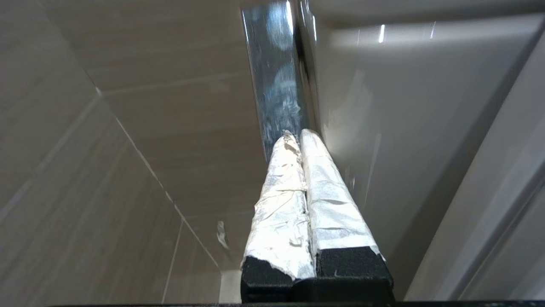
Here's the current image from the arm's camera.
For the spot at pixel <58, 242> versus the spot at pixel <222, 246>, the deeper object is the spot at pixel <222, 246>.
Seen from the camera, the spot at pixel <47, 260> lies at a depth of 30.6 cm.
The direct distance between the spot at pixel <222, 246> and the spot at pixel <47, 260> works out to 46.2 cm.
